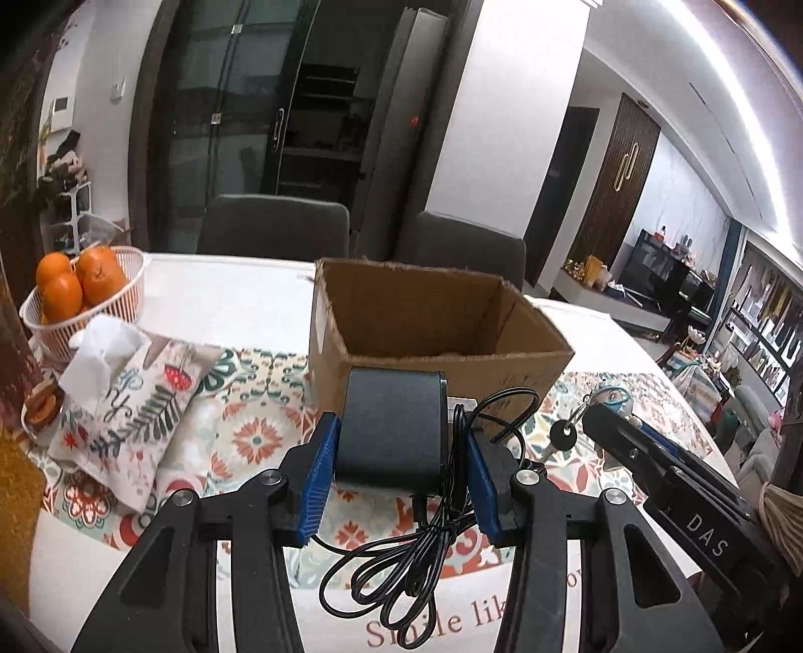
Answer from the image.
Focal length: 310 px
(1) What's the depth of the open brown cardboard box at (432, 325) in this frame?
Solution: 38.5 cm
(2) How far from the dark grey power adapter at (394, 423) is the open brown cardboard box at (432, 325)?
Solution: 28.2 cm
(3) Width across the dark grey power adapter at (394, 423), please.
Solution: 3.9 cm
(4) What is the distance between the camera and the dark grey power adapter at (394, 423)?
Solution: 11.1 cm
